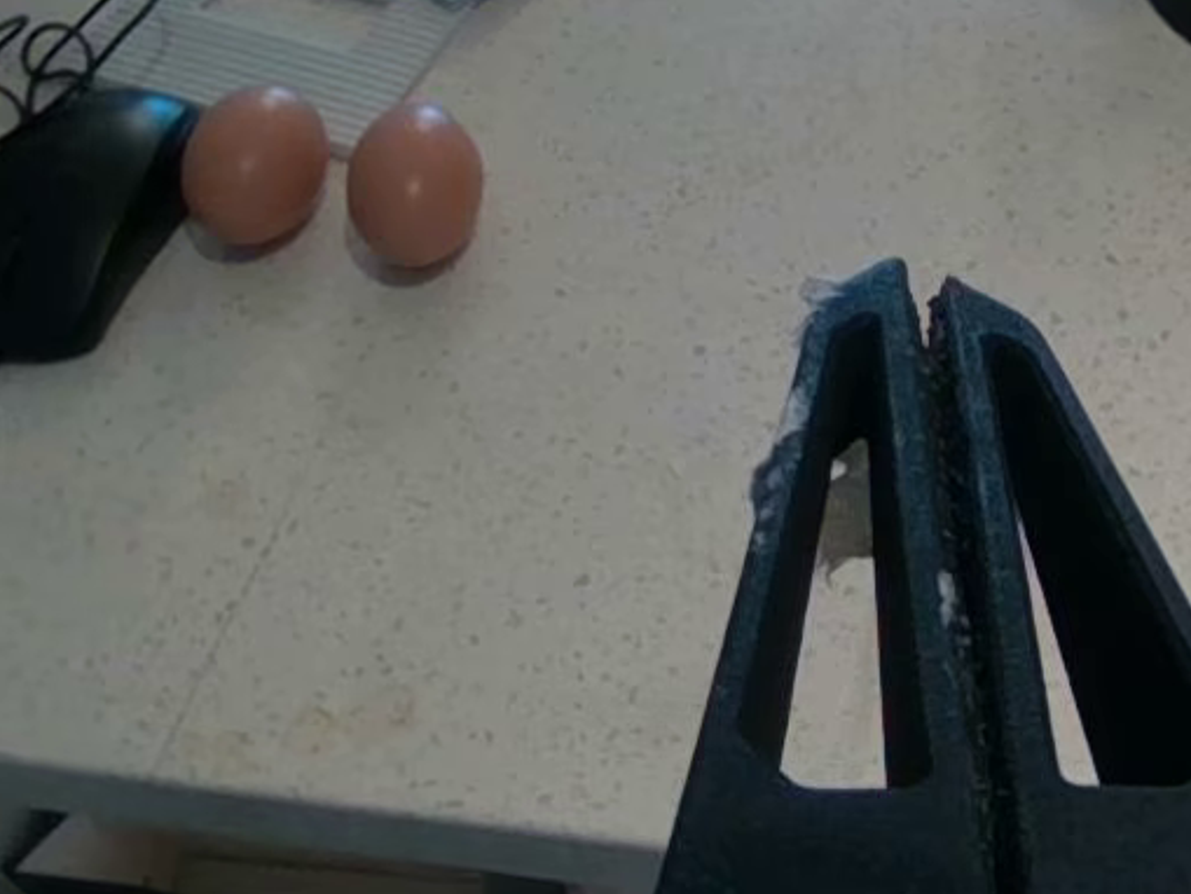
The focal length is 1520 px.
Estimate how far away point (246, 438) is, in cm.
47.0
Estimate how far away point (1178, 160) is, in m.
0.53
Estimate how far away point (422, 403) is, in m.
0.48
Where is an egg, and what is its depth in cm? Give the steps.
Position in the image: (410, 188)
Opposite edges: (414, 101), (414, 267)
Apparent size = 267 - 101 = 166 px
Physical size ~ 5.5 cm
Distance from the camera = focal length * physical size / apparent size = 1520 * 5.5 / 166 = 50.4 cm
